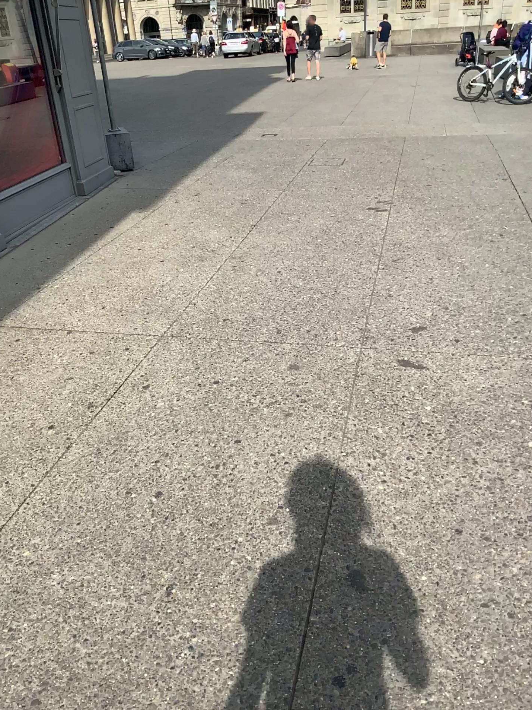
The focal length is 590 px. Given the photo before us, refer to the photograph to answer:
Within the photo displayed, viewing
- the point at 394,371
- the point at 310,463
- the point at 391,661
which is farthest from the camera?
the point at 394,371

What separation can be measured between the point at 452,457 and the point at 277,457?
2.24 feet

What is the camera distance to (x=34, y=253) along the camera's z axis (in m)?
4.82

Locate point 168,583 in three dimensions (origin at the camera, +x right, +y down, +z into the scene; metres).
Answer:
(-0.30, 0.71, 1.86)

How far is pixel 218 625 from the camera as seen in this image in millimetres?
1716

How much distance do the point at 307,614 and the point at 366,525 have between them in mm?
409

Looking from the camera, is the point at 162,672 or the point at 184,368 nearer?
the point at 162,672

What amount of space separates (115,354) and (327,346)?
3.77ft

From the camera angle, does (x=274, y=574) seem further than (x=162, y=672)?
Yes

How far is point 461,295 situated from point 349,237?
133 centimetres

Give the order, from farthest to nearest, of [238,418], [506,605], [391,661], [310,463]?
[238,418]
[310,463]
[506,605]
[391,661]

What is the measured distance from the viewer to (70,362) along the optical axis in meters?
3.18

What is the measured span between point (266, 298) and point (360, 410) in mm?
1372

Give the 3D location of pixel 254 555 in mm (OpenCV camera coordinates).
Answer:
(-36, 651, 1939)

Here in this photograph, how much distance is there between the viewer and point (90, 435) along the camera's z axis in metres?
2.58

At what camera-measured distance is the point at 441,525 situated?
1998mm

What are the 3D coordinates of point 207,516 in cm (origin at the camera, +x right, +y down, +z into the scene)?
(-21, 57, 211)

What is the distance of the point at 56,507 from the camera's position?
2.19 m

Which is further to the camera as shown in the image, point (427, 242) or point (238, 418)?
point (427, 242)

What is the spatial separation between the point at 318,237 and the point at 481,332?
1.91 m

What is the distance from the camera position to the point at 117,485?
2.27 meters

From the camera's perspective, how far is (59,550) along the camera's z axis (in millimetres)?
2005

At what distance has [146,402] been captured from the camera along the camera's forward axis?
2.79 metres
